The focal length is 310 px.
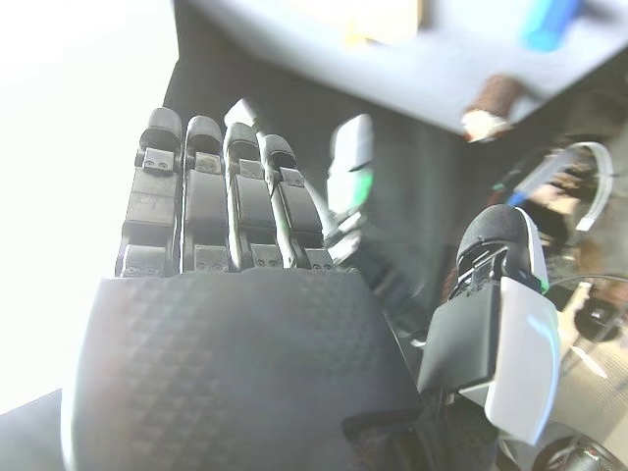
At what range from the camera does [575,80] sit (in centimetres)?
32.7

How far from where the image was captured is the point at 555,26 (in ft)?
0.733
